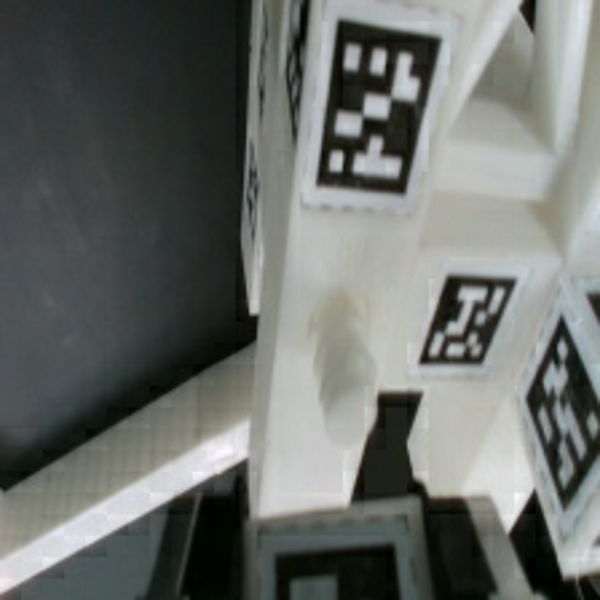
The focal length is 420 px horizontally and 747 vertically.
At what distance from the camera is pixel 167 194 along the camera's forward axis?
206 mm

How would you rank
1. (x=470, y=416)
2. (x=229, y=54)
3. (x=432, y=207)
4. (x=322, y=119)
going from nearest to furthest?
(x=322, y=119) → (x=432, y=207) → (x=470, y=416) → (x=229, y=54)

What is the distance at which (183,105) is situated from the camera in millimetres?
188

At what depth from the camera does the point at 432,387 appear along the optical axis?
121mm

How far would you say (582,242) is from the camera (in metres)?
0.104

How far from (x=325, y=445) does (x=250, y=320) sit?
13.4cm

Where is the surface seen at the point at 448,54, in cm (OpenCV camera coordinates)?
(2.7, -2.5, 7.8)

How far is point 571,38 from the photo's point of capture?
92 mm

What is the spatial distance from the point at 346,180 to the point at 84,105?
5.65 inches

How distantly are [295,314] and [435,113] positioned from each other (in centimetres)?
4.0

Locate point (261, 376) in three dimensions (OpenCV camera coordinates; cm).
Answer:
(-1.4, 1.4, 13.3)

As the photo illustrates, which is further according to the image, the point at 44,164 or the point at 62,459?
the point at 62,459

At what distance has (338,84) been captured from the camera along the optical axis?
77 millimetres

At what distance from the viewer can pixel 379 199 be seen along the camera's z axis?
0.294ft

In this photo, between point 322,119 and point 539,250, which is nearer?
point 322,119

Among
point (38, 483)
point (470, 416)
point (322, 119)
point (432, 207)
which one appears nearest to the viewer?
point (322, 119)

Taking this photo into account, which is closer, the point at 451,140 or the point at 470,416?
the point at 451,140

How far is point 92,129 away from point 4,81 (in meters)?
0.034

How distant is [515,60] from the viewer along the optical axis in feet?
0.423

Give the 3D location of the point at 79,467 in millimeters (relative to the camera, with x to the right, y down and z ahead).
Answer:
(-145, 63, 274)

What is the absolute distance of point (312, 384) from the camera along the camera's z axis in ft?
0.366

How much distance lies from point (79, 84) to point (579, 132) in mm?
179

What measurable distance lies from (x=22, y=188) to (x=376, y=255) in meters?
0.176
